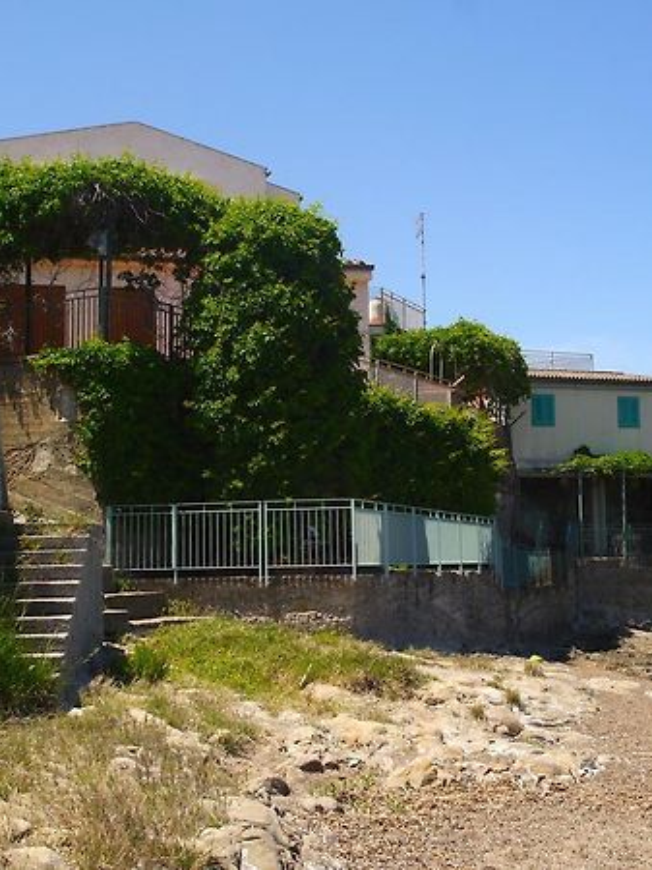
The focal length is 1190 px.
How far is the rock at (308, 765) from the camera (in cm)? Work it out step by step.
Endpoints: (296, 766), (323, 765)
True size ≈ 26.0 cm
Size in pixels = √((323 − 296)² + (766 − 765)²) = 27 px
Depth = focal length × true size / size in pixels = 1190 × 26.0 / 27 = 1145.9 cm
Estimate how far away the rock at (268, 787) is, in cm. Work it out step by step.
Endpoints: (247, 785), (290, 789)
True size ≈ 38.1 cm
Size in pixels = √((290 − 247)² + (789 − 785)²) = 43 px
Depth = focal length × true size / size in pixels = 1190 × 38.1 / 43 = 1054.4 cm
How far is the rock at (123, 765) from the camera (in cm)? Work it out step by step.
Endpoints: (108, 765), (143, 765)
True size ≈ 28.1 cm
Size in pixels = 143 − 108 = 35 px
Depth = focal length × true size / size in pixels = 1190 × 28.1 / 35 = 955.4 cm
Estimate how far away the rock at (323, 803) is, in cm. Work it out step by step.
Endpoints: (299, 804), (340, 804)
True size ≈ 35.1 cm
Size in pixels = 340 − 299 = 41 px
Depth = focal length × true size / size in pixels = 1190 × 35.1 / 41 = 1018.8 cm
